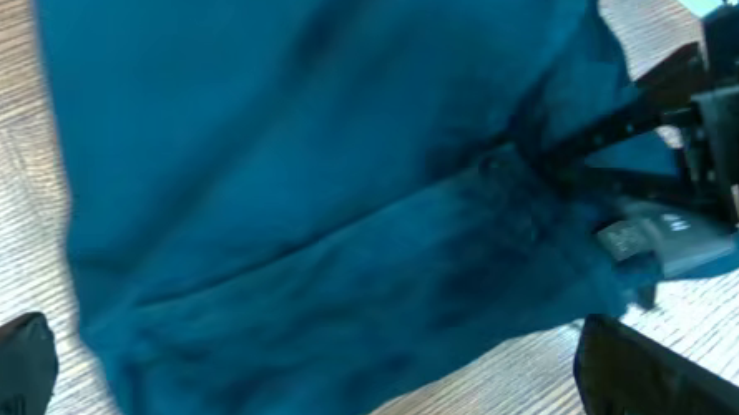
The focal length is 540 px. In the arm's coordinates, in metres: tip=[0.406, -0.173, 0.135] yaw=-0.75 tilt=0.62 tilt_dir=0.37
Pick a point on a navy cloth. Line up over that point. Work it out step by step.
Navy cloth: at (316, 14)
Spot straight below the gripper: (218, 257)
Gap right in the picture ≈ 0.043 m
Gap up in the picture ≈ 0.114 m
Picture right, in the arm's axes = (cos(yaw), sin(yaw)) = (cos(-0.75), sin(-0.75)) = (0.732, -0.682)
Picture up, in the arm's axes = (-sin(yaw), cos(yaw)) = (0.682, 0.732)
Move = gap right × picture right + gap up × picture up = 0.043 × (0.732, -0.682) + 0.114 × (0.682, 0.732) = (0.109, 0.054) m
Goal = tip + move = (0.406, -0.173) + (0.109, 0.054) = (0.515, -0.119) m
Distance to move = √(0.109² + 0.054²) = 0.122 m
Lined up before the move (within 0.02 m)? 0.122 ≥ 0.02, so no
